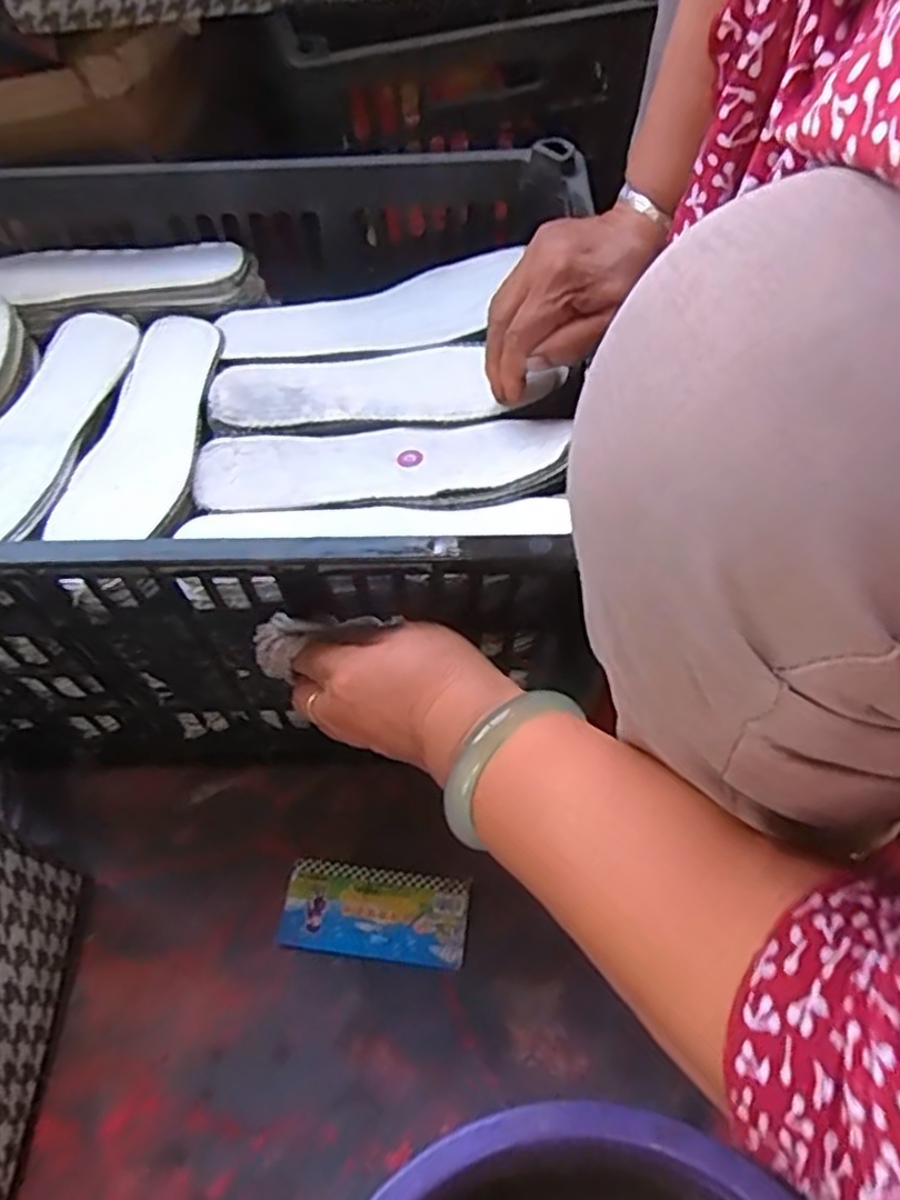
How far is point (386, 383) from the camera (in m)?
0.48
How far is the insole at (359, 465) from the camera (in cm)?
44.4
